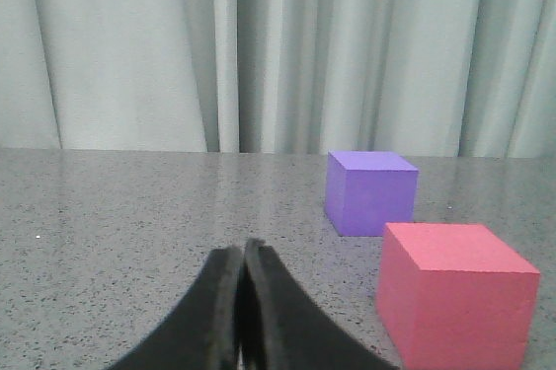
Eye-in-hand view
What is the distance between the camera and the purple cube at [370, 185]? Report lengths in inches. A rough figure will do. The depth is 16 in.
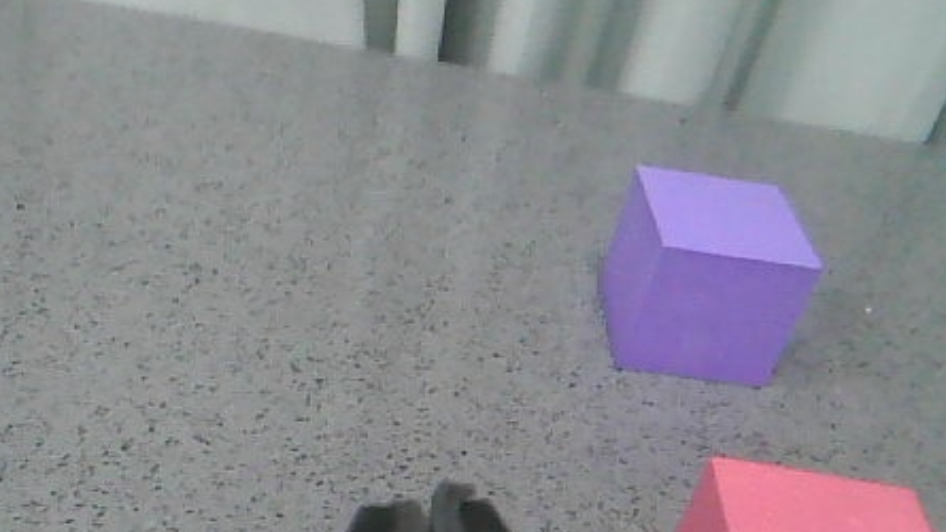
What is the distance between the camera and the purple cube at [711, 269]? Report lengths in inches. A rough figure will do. The depth is 15 in.
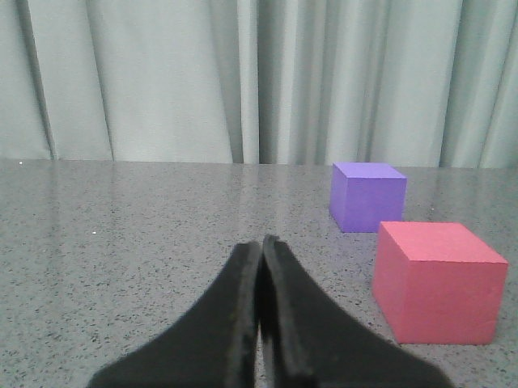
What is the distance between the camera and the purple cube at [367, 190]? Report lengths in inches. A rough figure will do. The depth is 16 in.
